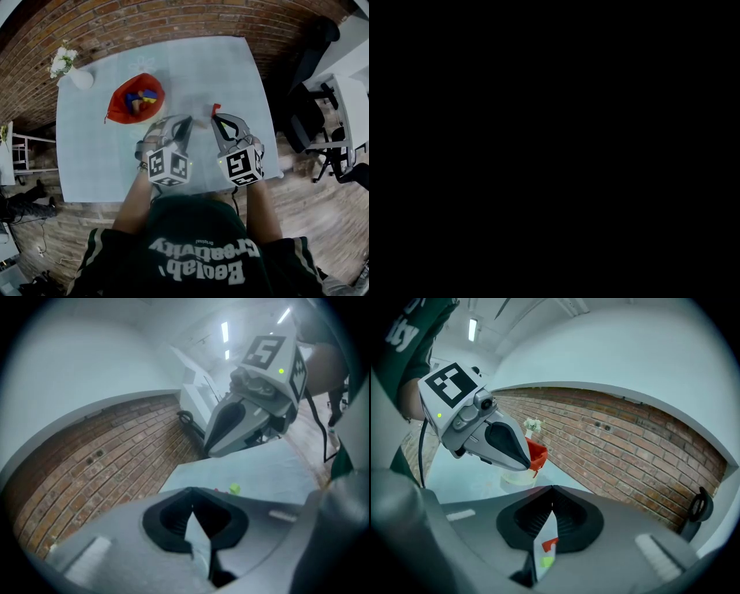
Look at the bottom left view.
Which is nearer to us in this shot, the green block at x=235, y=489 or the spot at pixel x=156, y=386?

green block at x=235, y=489

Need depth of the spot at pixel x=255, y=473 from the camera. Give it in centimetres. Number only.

30.4

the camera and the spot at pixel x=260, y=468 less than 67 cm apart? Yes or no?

Yes

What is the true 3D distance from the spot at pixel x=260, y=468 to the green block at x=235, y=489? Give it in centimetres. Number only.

15.6

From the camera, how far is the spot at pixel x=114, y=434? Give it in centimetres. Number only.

45.8

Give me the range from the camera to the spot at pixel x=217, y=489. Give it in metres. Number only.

0.360

